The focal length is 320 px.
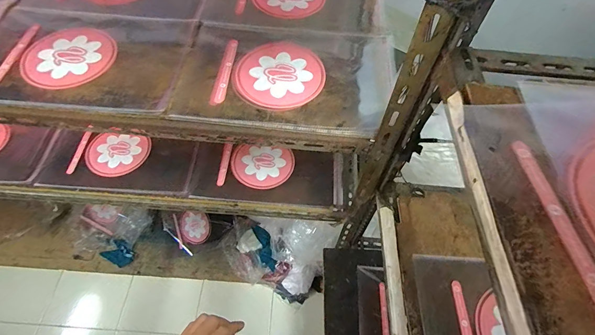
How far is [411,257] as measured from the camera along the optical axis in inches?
23.43

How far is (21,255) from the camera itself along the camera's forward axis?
152.4 cm

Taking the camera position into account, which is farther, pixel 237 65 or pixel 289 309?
pixel 289 309

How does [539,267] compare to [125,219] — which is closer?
[539,267]

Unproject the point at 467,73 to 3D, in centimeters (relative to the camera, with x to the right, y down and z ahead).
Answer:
(19.0, -10.5, 35.6)

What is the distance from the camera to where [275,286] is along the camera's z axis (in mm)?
1383

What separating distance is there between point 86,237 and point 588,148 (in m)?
1.764

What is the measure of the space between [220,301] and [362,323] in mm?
743

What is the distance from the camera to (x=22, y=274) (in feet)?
4.865

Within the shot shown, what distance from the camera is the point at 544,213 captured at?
25.8cm

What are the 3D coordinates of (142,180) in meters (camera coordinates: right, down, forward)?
(-0.555, 0.048, 1.148)

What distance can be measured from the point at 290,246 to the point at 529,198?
94.8cm

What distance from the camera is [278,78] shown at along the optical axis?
0.592 metres

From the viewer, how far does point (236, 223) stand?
142.2cm

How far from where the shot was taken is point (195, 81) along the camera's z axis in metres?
0.586

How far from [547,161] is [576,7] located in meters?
1.136

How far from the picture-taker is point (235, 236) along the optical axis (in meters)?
1.423

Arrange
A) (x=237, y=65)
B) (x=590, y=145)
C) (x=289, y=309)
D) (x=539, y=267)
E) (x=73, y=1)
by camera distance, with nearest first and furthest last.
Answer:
(x=539, y=267), (x=590, y=145), (x=237, y=65), (x=73, y=1), (x=289, y=309)

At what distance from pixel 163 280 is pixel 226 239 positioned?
34.0cm

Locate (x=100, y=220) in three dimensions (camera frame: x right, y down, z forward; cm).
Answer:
(-90.2, 24.2, 146.9)

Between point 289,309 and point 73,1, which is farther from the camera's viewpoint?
point 289,309

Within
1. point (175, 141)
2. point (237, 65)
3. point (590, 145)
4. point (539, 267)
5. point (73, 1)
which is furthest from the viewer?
point (175, 141)

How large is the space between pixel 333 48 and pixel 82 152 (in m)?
0.730
